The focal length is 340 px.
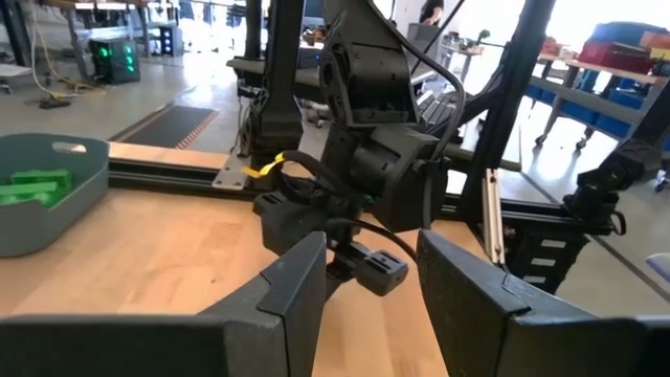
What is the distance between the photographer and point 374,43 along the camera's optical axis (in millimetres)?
296

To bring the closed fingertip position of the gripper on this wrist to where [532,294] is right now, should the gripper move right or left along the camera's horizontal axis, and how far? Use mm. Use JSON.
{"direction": "right", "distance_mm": 27}

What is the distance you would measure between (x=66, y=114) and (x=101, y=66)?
1.34m

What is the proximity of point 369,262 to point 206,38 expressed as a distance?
6.08 metres

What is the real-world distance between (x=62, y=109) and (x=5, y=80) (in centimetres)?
107.4

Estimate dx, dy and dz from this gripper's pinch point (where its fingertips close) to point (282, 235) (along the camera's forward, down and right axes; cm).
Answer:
(18.0, 1.8, -5.8)

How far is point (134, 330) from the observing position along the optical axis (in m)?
0.04

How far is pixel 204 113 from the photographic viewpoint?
3369 mm

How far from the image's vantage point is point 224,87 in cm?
437.7

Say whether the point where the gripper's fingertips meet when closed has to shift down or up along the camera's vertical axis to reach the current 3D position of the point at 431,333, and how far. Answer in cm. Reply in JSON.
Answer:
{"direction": "down", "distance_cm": 13.7}

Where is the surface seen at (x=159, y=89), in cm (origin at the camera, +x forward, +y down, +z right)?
(393.7, -119.3, -208.8)

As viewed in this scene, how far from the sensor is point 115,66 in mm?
3896

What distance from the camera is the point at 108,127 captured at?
2.75 metres

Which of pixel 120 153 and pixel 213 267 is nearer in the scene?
pixel 213 267

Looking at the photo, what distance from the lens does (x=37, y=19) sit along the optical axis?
368.4cm

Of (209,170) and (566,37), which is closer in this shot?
(209,170)

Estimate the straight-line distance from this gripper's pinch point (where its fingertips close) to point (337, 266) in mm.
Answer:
220

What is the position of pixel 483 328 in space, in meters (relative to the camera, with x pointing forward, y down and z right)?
(0.065, 0.026, 0.028)

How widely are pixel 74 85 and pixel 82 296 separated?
4.26 meters

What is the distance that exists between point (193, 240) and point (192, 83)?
452.7 centimetres

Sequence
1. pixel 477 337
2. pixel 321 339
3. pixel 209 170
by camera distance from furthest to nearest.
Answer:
pixel 209 170 > pixel 321 339 > pixel 477 337

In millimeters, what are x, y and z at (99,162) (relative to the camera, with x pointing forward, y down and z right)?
(506, -43, -359)

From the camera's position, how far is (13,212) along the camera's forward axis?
1.165 feet

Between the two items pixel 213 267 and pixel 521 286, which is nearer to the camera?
pixel 521 286

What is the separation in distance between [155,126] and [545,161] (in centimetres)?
365.8

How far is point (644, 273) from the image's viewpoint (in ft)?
6.35

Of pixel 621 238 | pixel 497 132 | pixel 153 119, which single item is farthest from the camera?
pixel 153 119
